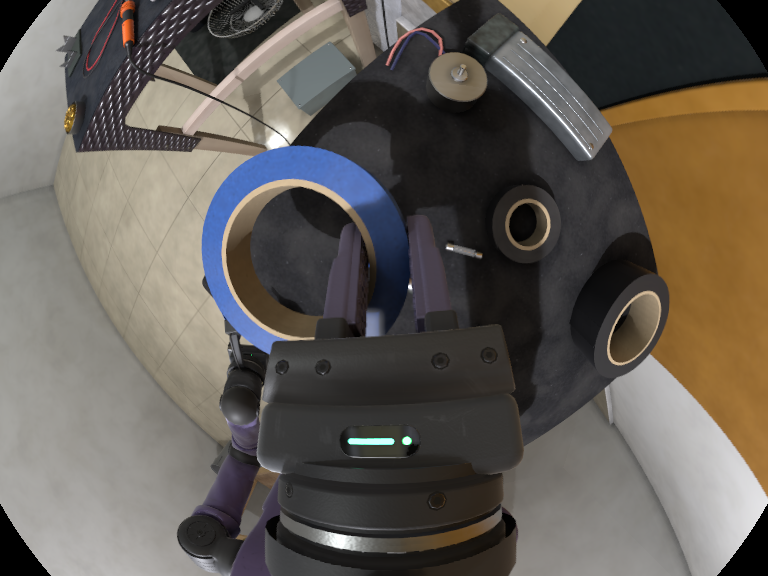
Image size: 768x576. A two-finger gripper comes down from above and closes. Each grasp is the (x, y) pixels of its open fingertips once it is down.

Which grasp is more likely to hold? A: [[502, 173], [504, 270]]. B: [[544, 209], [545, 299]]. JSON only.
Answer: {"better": "A", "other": "finger_hits_object"}

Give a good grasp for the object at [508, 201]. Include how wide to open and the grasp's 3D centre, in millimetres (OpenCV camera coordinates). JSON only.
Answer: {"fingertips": [[506, 269], [532, 174]], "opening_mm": 84, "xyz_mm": [113, -54, 194]}

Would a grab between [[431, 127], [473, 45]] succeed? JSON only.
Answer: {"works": true}

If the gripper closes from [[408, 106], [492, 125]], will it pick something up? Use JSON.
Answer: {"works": false, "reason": "slips"}

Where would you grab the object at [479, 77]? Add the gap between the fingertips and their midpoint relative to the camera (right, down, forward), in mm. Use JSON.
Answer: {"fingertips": [[415, 67], [493, 102]], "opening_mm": 63, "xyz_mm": [52, -150, 150]}

